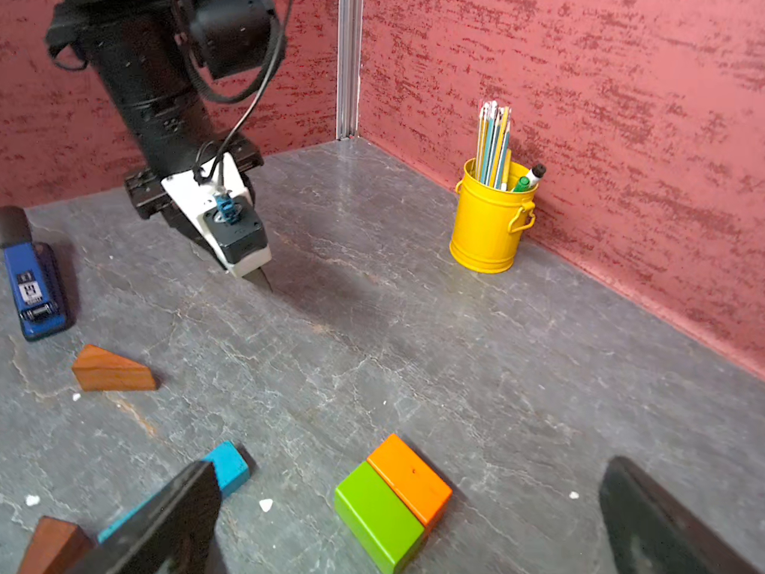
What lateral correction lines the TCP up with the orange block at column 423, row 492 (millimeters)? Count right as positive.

+13

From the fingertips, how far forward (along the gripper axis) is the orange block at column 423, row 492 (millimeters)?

125

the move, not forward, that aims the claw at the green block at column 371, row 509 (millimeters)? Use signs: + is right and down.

(-23, +176)

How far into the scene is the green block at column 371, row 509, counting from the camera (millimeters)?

274

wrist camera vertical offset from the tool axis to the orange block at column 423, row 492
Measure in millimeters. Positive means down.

+178

